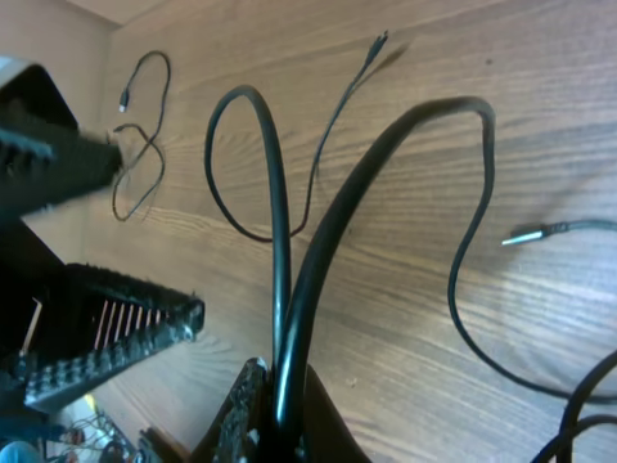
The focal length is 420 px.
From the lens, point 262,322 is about 51 cm away.
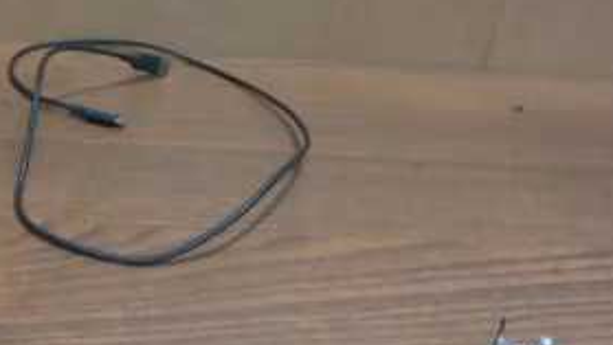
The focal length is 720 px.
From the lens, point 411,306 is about 39 cm away.
